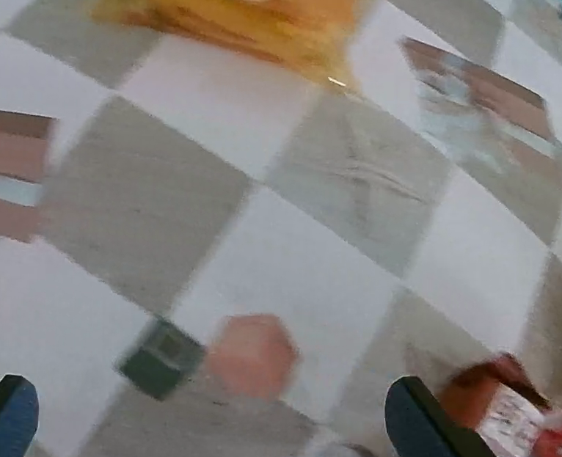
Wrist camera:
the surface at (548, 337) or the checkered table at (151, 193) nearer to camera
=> the checkered table at (151, 193)
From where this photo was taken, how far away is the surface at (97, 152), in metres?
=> 0.154 metres
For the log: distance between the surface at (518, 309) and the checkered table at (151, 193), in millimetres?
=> 162 millimetres
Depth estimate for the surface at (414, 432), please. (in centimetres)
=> 9.4 centimetres
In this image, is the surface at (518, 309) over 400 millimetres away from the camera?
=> no
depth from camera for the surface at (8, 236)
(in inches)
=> 5.5 inches
